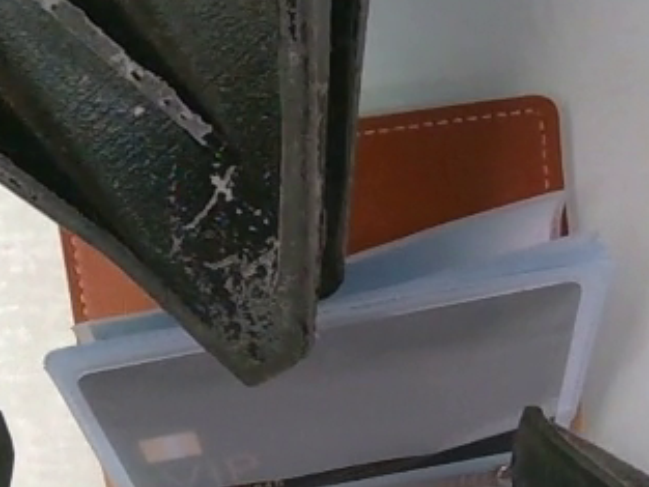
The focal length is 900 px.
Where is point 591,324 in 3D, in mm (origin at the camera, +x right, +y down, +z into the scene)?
(45, 14, 153)

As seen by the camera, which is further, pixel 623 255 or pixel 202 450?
pixel 623 255

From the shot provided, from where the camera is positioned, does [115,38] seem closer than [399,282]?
Yes

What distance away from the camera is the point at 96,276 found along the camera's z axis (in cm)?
18.9

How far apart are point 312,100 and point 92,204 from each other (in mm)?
33

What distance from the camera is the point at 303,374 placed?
15.1 cm

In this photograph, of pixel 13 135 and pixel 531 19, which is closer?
pixel 13 135

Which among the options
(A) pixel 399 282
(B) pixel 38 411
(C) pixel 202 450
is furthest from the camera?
(B) pixel 38 411

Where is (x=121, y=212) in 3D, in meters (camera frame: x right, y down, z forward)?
(-0.027, -0.004, 0.117)

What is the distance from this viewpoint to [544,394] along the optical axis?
0.166 m

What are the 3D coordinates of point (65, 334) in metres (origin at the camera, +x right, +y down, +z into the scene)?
(-0.057, 0.020, 0.194)

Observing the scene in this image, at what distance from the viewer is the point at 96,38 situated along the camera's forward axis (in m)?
0.102

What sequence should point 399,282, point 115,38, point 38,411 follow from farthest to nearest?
point 38,411, point 399,282, point 115,38

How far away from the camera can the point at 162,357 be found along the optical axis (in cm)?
14.3

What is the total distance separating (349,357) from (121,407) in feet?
0.132

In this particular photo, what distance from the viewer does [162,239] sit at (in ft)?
0.386

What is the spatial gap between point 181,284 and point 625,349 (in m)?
0.116

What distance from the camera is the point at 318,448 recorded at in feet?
0.552

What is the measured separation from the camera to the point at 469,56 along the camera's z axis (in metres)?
0.195

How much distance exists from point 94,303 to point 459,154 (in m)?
0.083

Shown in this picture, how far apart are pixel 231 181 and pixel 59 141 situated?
23mm

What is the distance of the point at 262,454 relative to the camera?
16.8 cm

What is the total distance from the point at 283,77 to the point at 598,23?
0.375 ft
